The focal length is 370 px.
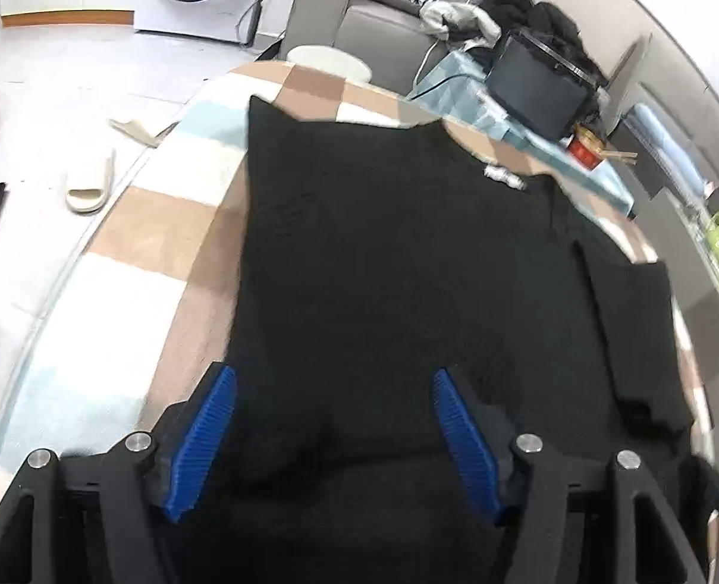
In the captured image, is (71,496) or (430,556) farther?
(430,556)

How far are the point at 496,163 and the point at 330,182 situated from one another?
23.5 cm

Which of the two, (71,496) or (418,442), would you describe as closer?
(71,496)

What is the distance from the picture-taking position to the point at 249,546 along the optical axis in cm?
10.8

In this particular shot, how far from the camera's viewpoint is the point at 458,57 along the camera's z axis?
99.1 centimetres

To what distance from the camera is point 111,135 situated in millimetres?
807

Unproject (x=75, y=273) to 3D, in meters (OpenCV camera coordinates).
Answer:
(-0.154, -0.009, 0.157)

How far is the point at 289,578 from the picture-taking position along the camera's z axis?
0.347ft

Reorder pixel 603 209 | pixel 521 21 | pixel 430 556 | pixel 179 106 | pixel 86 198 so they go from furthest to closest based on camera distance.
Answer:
pixel 521 21 → pixel 179 106 → pixel 86 198 → pixel 603 209 → pixel 430 556

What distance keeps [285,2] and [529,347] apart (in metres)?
1.669

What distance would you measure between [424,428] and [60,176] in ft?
3.308

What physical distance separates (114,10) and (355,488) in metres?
2.166

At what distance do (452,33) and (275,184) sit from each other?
128.1 centimetres

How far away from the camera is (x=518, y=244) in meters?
0.282

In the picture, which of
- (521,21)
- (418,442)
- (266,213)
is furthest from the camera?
(521,21)

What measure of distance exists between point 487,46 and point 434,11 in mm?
234

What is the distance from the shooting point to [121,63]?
1.017m

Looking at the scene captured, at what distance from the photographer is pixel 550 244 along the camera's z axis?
11.99 inches

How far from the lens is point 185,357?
0.161 meters

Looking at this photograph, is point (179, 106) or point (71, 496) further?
point (179, 106)

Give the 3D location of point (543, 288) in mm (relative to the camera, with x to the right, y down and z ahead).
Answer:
(144, -2, 263)

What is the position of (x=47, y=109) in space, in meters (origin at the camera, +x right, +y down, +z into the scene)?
(-1.026, -0.602, 0.773)

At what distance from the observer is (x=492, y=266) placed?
0.249 m
